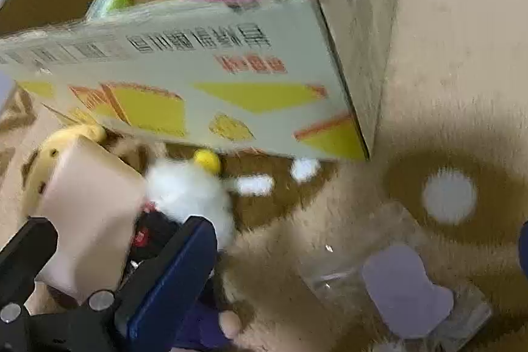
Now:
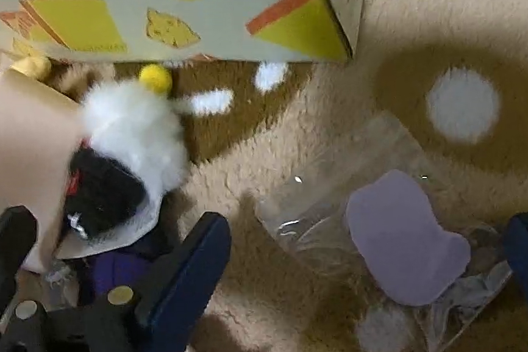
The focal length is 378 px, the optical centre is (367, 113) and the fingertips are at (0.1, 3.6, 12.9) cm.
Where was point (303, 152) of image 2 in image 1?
[329, 227]
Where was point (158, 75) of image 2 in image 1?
[211, 160]
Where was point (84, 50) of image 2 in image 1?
[144, 129]
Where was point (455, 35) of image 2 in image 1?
[445, 143]
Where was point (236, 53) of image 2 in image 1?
[281, 150]
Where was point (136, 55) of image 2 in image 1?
[191, 140]
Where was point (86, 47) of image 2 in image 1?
[147, 127]
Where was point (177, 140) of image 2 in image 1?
[228, 213]
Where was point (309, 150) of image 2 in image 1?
[334, 226]
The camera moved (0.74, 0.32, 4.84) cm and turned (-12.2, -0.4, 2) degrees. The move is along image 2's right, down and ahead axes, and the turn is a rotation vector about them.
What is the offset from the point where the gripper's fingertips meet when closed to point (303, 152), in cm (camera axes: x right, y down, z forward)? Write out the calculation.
Same point in image 1: (329, 227)
Lens distortion: small
With the camera's turn undone = (329, 227) rotated by (12.2, 0.4, -2) degrees = (336, 144)
Parallax in x = 336 - 303 = 33 px
Pixels from centre = 336 - 367 = -31 px
Depth = (focal length · move right - pixels from centre · move ahead) / parallax = (378 · 0.74 - (-31) · 4.84) / 33 = (279.72 - (-150.04)) / 33 = 429.76 / 33 = 13.0 cm
Right of the camera = (x - centre x) · depth / focal length = (303 - 367) · 13.0 / 378 = -2.2 cm
Down from the camera = (y - centre y) · depth / focal length = (152 - 113) · 13.0 / 378 = 1.3 cm
Offset = (right, down, depth) - fingertips = (-2.2, 1.3, 13.0) - (0.1, 3.6, 12.9) = (-2.3, -2.3, 0.1) cm
Would the fingertips close on that exact spot? no
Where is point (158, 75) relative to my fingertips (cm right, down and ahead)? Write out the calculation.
Same point in image 1: (211, 160)
Lens distortion: too large to triangulate
Depth ≈ 14.6 cm
Right of the camera ≈ -9.2 cm
Down from the camera ≈ -1.7 cm
Offset = (right, down, depth) - fingertips = (-9.2, -1.7, 14.6) - (0.1, 3.6, 12.9) = (-9.3, -5.3, 1.7) cm
Would the fingertips close on that exact spot? no
